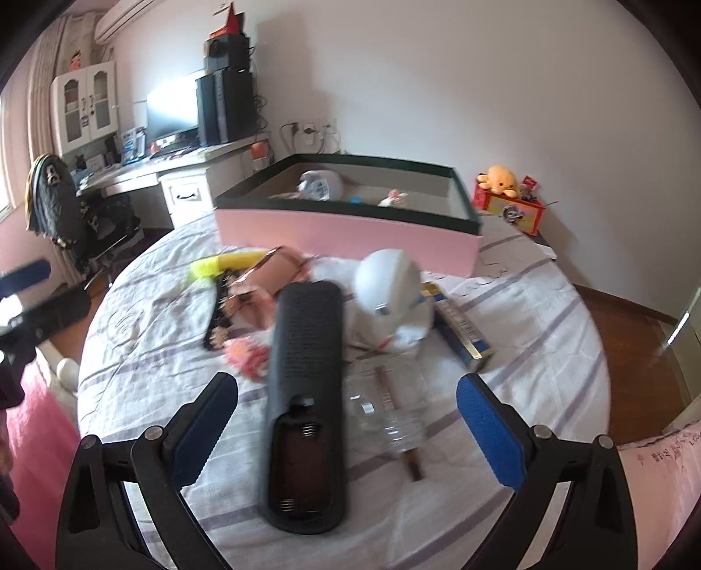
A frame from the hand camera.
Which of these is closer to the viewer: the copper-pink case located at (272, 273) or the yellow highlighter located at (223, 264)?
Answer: The copper-pink case
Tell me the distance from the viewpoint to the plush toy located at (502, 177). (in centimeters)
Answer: 95.5 centimeters
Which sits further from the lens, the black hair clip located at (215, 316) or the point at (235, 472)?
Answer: The black hair clip located at (215, 316)
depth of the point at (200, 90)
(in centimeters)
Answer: 80.1 centimeters
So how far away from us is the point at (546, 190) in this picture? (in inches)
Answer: 41.7 inches
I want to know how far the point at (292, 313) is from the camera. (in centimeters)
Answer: 16.2 centimeters
